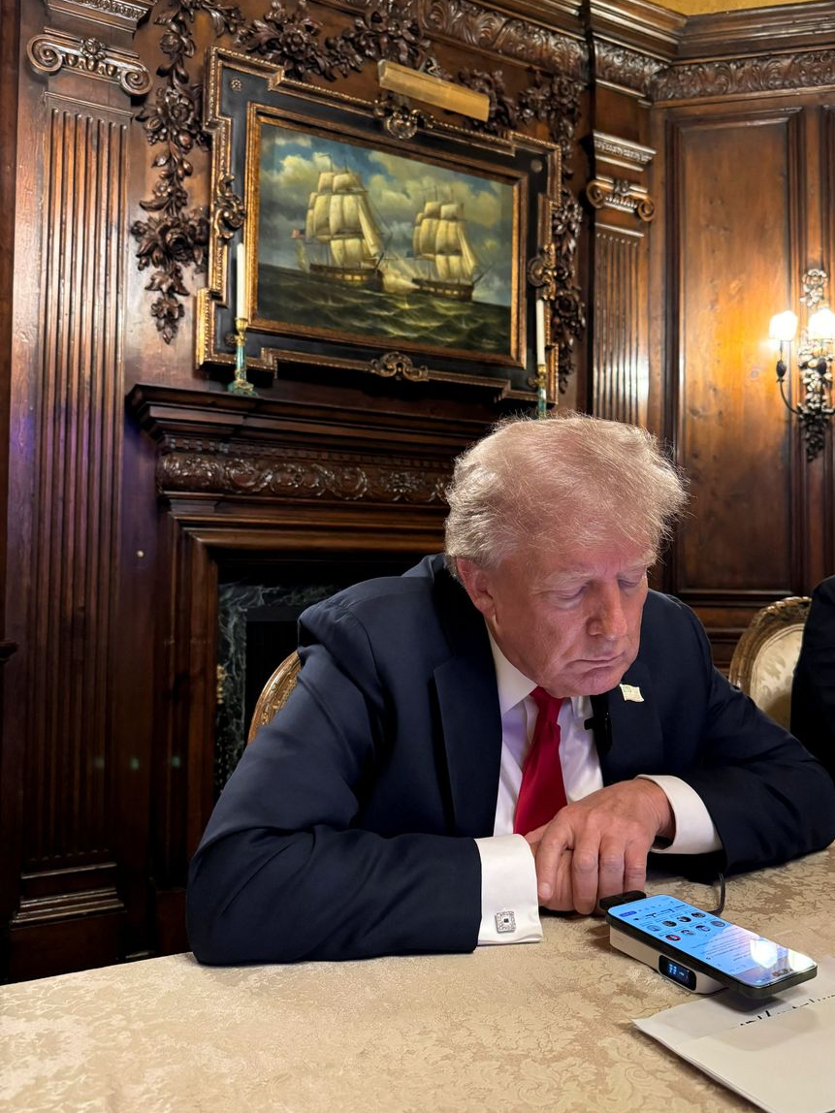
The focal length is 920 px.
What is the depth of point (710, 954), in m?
0.97
